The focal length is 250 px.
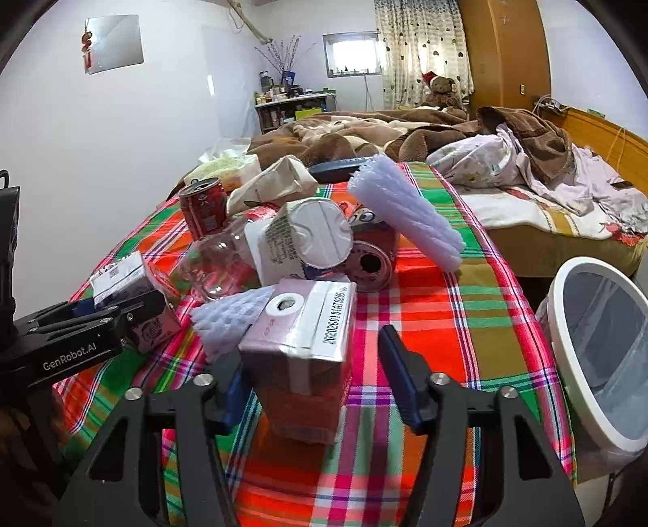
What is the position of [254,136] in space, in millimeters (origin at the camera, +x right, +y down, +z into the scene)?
(-583, -1237, 2046)

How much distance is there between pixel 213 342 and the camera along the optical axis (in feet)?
0.460

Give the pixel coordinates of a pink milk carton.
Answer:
(303, 345)

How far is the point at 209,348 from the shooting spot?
0.142 m

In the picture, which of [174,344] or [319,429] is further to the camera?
[174,344]

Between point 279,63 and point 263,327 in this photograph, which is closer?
point 263,327

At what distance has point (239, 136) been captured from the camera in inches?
71.66

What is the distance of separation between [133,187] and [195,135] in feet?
1.997

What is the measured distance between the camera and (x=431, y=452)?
46 millimetres

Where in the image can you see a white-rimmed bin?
(603,353)

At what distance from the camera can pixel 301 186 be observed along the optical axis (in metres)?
0.205

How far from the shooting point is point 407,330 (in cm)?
16.3

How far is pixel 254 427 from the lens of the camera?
0.400 ft

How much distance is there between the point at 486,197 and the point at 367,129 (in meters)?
0.460

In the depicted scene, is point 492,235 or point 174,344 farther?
point 492,235

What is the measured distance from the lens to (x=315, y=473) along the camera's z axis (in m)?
0.098

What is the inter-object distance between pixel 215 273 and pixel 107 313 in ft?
0.295

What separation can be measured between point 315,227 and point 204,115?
1.800 metres

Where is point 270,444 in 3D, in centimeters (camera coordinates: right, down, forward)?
(-2.6, 9.8, 11.3)
